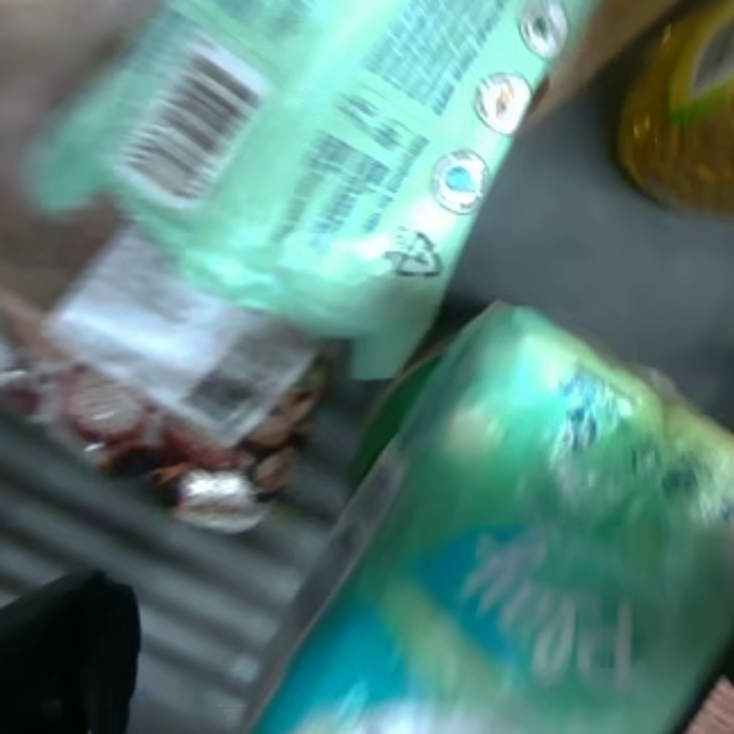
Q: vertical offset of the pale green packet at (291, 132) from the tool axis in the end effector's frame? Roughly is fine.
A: Shift 5 cm up to line up.
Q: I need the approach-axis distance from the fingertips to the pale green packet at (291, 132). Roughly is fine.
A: Approx. 7 cm.
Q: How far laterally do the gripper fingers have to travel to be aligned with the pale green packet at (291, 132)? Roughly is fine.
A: Roughly 4 cm to the left for the pale green packet at (291, 132).
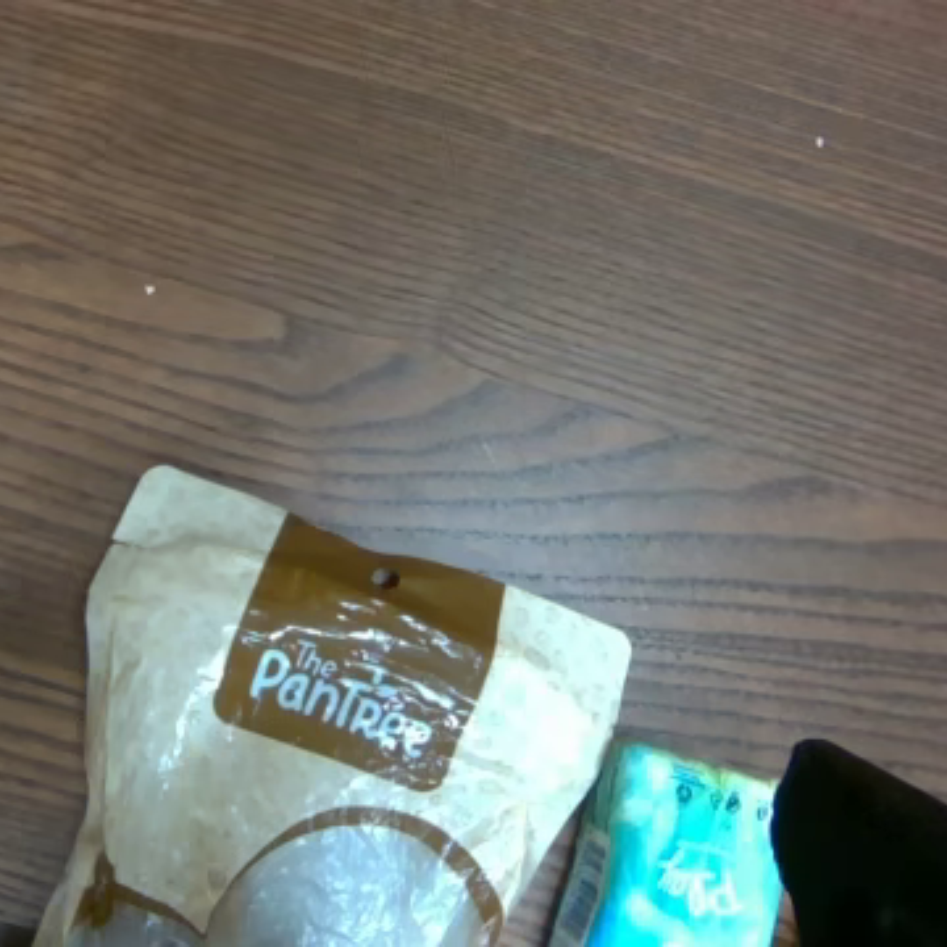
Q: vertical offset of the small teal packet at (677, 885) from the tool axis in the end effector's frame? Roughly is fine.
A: Shift 13 cm down to line up.
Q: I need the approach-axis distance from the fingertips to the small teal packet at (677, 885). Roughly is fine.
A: Approx. 9 cm.
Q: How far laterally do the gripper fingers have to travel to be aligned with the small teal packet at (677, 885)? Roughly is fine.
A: Roughly 9 cm to the right for the small teal packet at (677, 885).
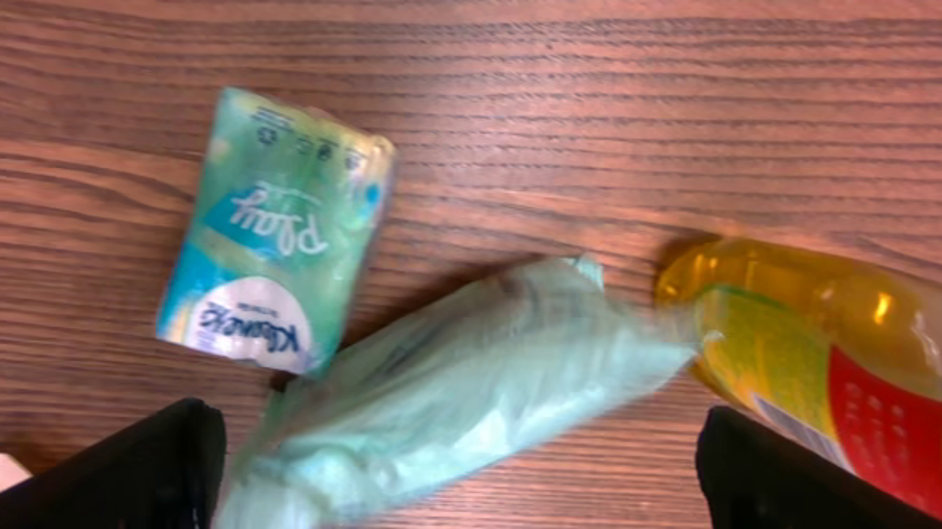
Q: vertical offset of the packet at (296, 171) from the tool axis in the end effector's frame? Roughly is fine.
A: Shift 3 cm up to line up.
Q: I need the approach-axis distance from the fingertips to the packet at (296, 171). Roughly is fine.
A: Approx. 7 cm.
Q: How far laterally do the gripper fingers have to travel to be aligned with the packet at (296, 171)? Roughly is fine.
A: Roughly 4 cm to the left for the packet at (296, 171).
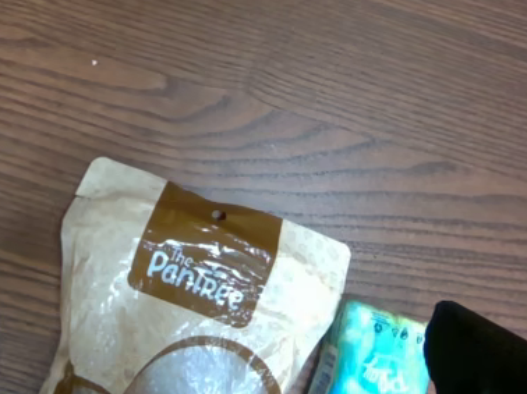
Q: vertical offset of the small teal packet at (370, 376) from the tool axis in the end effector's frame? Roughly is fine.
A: Shift 13 cm down to line up.
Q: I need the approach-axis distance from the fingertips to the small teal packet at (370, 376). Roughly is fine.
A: Approx. 9 cm.
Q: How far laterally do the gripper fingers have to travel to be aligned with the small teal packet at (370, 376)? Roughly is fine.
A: Roughly 8 cm to the right for the small teal packet at (370, 376).
